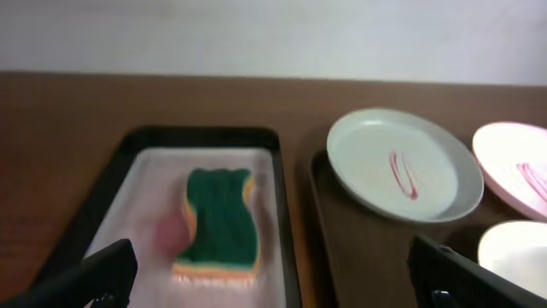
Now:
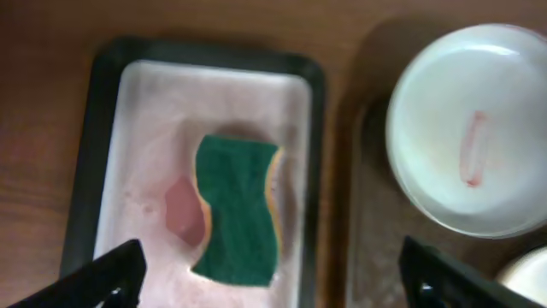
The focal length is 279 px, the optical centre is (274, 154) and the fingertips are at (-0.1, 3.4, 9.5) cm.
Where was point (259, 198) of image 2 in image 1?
[238, 202]
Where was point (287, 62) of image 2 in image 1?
[253, 138]
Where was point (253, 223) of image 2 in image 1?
[234, 218]
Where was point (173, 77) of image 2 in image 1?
[174, 156]
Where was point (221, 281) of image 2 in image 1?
[204, 260]
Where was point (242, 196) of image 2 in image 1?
[224, 202]
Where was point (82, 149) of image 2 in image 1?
[95, 191]
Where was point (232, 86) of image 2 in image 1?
[216, 158]
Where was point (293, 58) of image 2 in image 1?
[257, 131]
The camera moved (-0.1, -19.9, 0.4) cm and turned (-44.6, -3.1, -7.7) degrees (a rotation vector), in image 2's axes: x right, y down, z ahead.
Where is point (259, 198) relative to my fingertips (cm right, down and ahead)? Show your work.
In image 1: (238, 202)
Lens distortion: small
Without the rotation = (238, 202) rotated by (44.6, 3.1, 7.7) degrees = (258, -45)
Disparity in y = -45 - 198 = -243 px
Pixels from centre = -45 - 154 = -199 px
Depth = (focal length * move down - pixels from centre * move ahead) / disparity = (279 * (-19.9) - (-199) * 0.4) / (-243) = (-5552.1 - (-79.6)) / (-243) = -5472.5 / (-243) = 22.5 cm
Right of the camera = (x - centre x) * depth / focal length = (259 - 274) * 22.5 / 279 = -1.2 cm
Down from the camera = (y - centre y) * depth / focal length = (198 - 154) * 22.5 / 279 = 3.5 cm
From the fingertips = (right, down, depth) - fingertips = (-1.2, 3.5, 22.5) - (-0.1, 3.4, 9.5) = (-1.1, 0.1, 13.0) cm
Between the fingers? no
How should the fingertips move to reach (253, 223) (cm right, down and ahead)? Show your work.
In image 1: (234, 218)
Lens distortion: small
Without the rotation = (234, 218) rotated by (44.6, 3.1, 7.7) degrees = (253, -23)
Disparity in y = -23 - 223 = -246 px
Pixels from centre = -23 - 154 = -177 px
Depth = (focal length * move down - pixels from centre * move ahead) / disparity = (279 * (-19.9) - (-177) * 0.4) / (-246) = (-5552.1 - (-70.8)) / (-246) = -5481.3 / (-246) = 22.3 cm
Right of the camera = (x - centre x) * depth / focal length = (253 - 274) * 22.3 / 279 = -1.7 cm
Down from the camera = (y - centre y) * depth / focal length = (223 - 154) * 22.3 / 279 = 5.5 cm
From the fingertips = (right, down, depth) - fingertips = (-1.7, 5.5, 22.3) - (-0.1, 3.4, 9.5) = (-1.6, 2.1, 12.8) cm
Between the fingers? no
